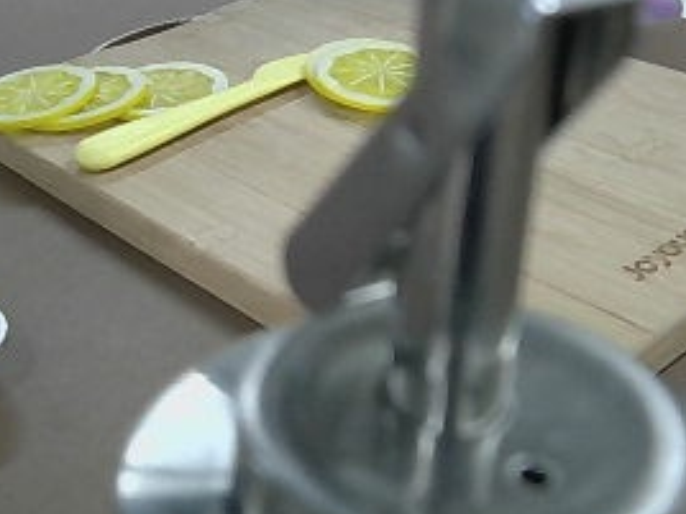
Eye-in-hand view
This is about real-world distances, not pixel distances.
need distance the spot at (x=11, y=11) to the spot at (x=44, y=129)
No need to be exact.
22 cm.
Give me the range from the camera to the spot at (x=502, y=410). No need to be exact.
15 cm.
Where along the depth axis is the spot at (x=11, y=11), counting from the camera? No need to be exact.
68 cm.
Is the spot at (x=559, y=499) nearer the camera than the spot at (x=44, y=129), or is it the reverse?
The spot at (x=559, y=499).
